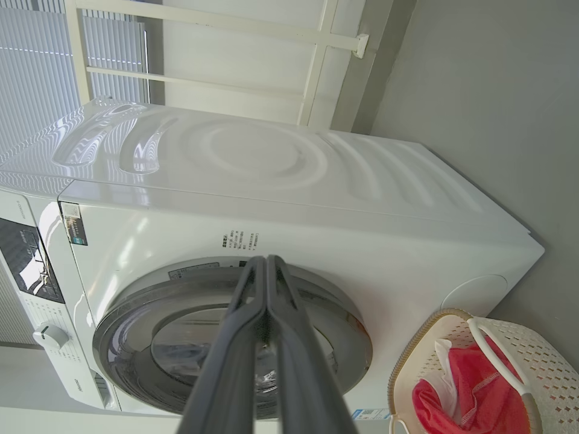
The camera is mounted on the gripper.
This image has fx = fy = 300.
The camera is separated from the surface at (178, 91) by 1.25m.
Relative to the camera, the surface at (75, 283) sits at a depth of 0.43m.
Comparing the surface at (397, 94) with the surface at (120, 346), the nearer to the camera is the surface at (120, 346).
